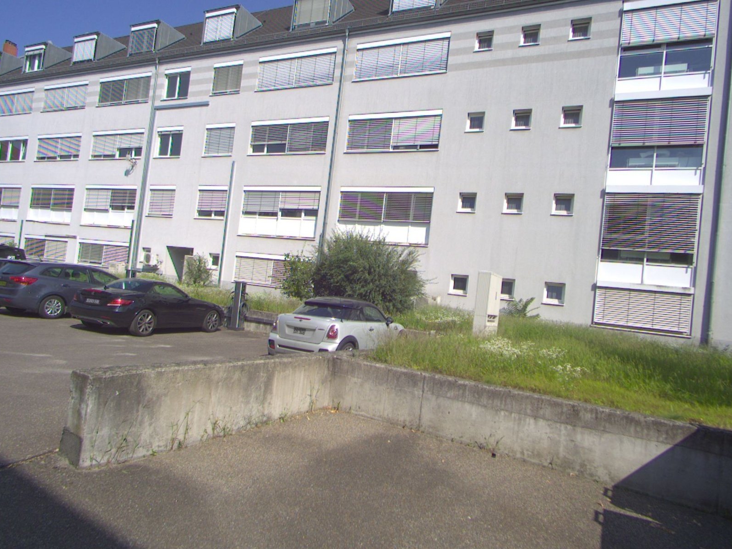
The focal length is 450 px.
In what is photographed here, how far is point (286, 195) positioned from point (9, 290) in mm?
11651

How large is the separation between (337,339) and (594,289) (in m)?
11.1

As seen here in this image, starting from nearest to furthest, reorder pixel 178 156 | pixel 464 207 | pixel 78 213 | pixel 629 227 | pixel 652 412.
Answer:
1. pixel 652 412
2. pixel 464 207
3. pixel 629 227
4. pixel 178 156
5. pixel 78 213

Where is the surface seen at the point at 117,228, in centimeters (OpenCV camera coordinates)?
(-1382, -242, 2501)

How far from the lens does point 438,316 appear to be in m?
14.6

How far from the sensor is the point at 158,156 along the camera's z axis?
24223 millimetres

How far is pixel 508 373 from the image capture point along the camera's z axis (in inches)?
224

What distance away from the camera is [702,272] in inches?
562

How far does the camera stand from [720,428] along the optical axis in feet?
12.9

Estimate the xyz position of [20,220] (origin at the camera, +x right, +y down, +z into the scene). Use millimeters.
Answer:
(-22062, -3321, 28663)

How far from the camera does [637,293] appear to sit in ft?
48.8

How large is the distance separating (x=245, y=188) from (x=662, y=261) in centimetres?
1727

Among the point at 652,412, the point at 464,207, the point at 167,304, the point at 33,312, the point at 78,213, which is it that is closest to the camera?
the point at 652,412

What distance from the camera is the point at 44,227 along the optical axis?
27.6m

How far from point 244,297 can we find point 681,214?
1684cm

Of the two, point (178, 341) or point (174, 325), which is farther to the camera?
point (174, 325)

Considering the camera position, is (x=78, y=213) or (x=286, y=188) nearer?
(x=286, y=188)

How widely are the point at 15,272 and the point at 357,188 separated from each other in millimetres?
12179

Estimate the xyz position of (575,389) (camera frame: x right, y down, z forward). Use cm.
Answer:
(233, 123, 502)

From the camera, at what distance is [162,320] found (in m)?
11.1

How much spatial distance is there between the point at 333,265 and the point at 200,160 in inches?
510

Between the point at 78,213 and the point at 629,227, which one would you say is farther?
the point at 78,213

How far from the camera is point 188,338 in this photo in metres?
11.0
